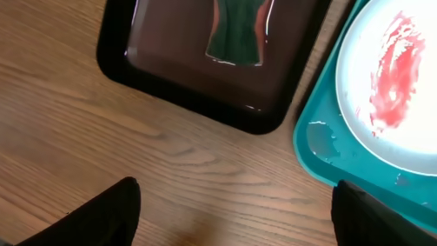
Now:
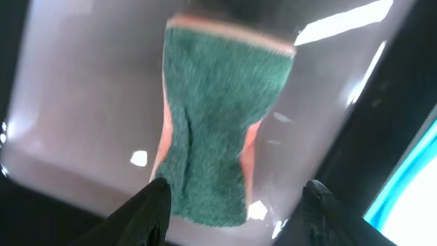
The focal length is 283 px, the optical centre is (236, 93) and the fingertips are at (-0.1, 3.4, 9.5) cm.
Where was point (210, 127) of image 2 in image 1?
[238, 8]
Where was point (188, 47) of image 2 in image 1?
out of view
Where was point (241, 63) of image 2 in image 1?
out of view
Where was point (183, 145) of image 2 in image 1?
[225, 20]
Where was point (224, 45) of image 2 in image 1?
out of view
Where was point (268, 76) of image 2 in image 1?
out of view
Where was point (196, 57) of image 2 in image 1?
out of view
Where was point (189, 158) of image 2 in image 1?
[228, 27]
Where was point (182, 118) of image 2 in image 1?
[223, 5]
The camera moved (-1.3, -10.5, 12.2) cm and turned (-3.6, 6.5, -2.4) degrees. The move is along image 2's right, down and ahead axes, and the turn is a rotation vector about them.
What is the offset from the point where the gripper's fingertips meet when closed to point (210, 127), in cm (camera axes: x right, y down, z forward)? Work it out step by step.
In image 1: (238, 8)
Lens distortion: small
Corrected for the turn = (238, 8) rotated by (3.6, -6.5, 2.4) degrees = (210, -13)
Parallax in y = -13 - 127 = -140 px
Pixels from centre = -13 - 93 = -106 px
Depth = (focal length · move down - pixels from centre · move ahead) / parallax = (283 · (-10.5) - (-106) · 12.2) / (-140) = (-2971.5 - (-1293.2)) / (-140) = -1678.3 / (-140) = 12.0 cm
Right of the camera = (x - centre x) · depth / focal length = (210 - 236) · 12.0 / 283 = -1.1 cm
Down from the camera = (y - centre y) · depth / focal length = (127 - 93) · 12.0 / 283 = 1.4 cm
Offset = (right, down, depth) - fingertips = (-1.1, 1.4, 12.0) - (-0.1, 3.4, 9.5) = (-1.0, -2.0, 2.5) cm
Between the fingers? no
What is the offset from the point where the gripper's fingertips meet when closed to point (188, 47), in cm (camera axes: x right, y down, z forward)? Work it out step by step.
In image 1: out of view, so can't triangulate
Depth by eye ≈ 11.0 cm
Right of the camera = (x - centre x) · depth / focal length = (188 - 236) · 11.0 / 283 = -1.9 cm
Down from the camera = (y - centre y) · depth / focal length = (47 - 93) · 11.0 / 283 = -1.8 cm
Offset = (right, down, depth) - fingertips = (-1.9, -1.8, 11.0) - (-0.1, 3.4, 9.5) = (-1.8, -5.2, 1.5) cm
Between the fingers? no
